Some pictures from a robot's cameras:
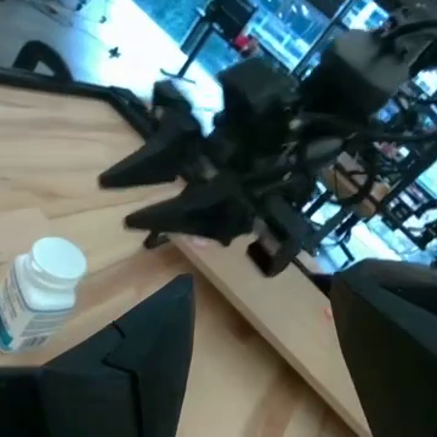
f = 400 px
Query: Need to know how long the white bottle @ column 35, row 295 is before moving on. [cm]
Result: 9.5
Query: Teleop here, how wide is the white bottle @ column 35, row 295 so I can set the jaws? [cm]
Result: 5.2
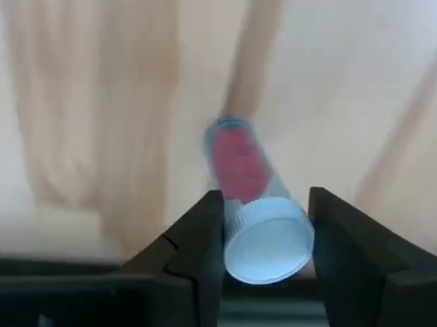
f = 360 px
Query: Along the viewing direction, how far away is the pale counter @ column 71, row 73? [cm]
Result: 12.8
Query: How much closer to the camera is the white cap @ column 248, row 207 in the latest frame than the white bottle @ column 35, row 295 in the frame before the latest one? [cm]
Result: 17.6
